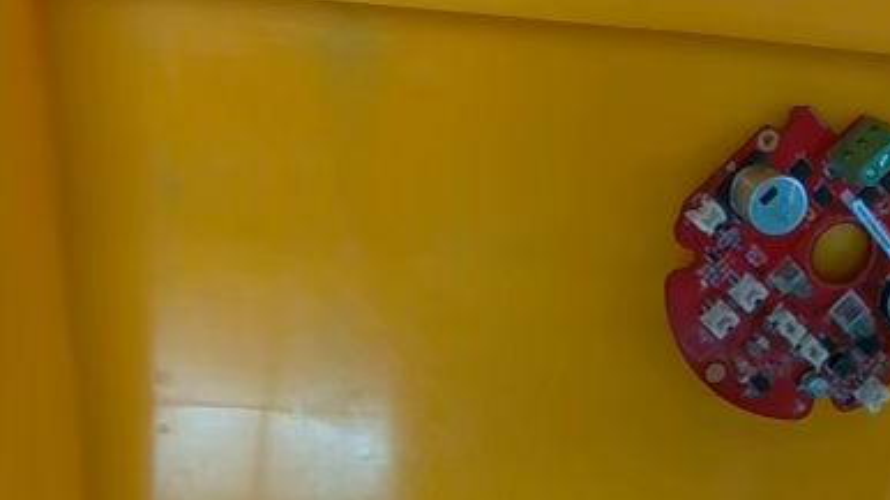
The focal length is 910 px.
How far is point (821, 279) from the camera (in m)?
0.26
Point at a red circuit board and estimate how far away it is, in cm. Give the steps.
Location: (720, 314)
Endpoints: (715, 392), (876, 182)
Size in the image = √((876 − 715)² + (392 − 182)²) = 265 px
Real size ≈ 7.6 cm
Distance = focal length × real size / size in the image = 910 × 7.6 / 265 = 26.1 cm
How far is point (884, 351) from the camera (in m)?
0.27
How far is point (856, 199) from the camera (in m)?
0.26
